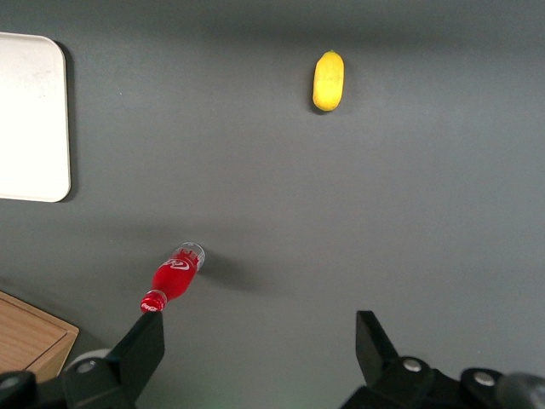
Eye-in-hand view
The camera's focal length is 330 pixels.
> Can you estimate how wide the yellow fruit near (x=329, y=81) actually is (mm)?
Around 47 mm, I'd say.
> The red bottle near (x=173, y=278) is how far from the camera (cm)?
It's 47.0 cm away.
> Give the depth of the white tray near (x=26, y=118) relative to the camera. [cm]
Its depth is about 54.9 cm.
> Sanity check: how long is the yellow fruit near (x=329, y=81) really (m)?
Estimated 0.090 m.
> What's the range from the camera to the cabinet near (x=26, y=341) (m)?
Estimated at 0.548 m.
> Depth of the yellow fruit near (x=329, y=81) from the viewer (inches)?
Approximately 19.4 in.
